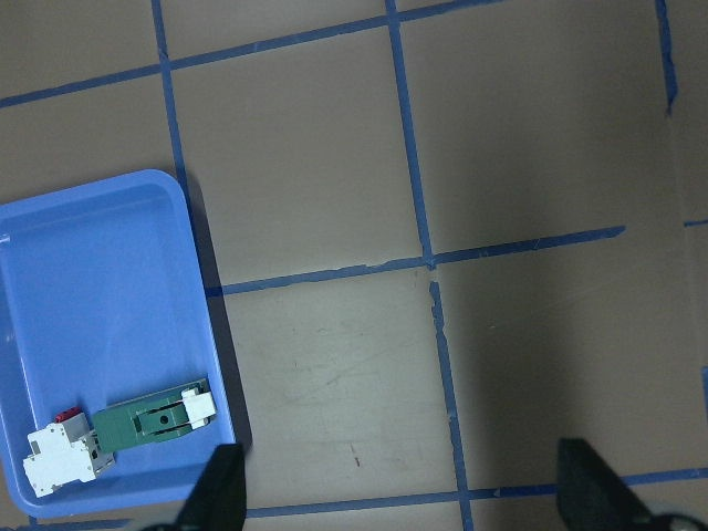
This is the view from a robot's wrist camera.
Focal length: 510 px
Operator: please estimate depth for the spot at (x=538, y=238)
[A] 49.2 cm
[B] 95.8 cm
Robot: [A] 49.2 cm
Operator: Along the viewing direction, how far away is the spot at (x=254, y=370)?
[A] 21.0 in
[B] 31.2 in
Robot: [A] 21.0 in
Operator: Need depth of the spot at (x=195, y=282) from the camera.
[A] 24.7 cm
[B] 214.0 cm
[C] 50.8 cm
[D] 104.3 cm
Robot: [C] 50.8 cm
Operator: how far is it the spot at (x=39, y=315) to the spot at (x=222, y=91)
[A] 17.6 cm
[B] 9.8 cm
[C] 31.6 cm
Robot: [C] 31.6 cm
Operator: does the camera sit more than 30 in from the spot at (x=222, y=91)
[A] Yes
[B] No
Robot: [B] No
